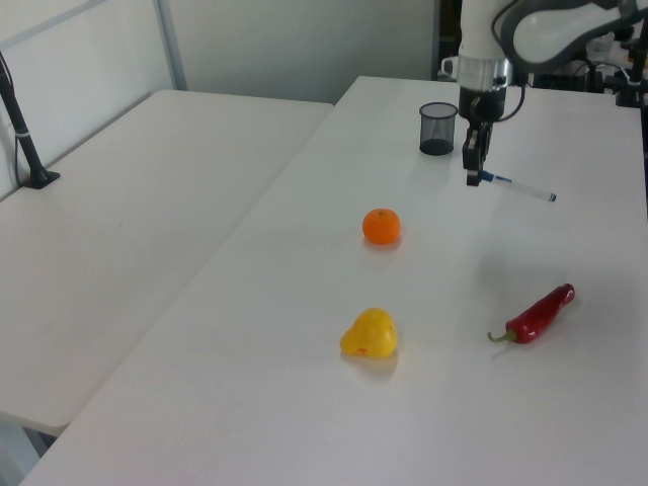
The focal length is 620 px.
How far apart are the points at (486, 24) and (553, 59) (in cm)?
13.4
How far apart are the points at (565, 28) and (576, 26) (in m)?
0.01
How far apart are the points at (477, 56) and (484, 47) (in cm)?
1.7
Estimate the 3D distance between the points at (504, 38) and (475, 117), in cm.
16.5
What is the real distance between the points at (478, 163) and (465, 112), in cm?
8.8
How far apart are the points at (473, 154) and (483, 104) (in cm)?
8.1
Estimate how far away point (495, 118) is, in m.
1.01
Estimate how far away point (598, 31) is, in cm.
81.1
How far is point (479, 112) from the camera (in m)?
1.00
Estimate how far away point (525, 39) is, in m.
0.83
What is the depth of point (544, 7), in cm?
81.9
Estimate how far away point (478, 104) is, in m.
1.00
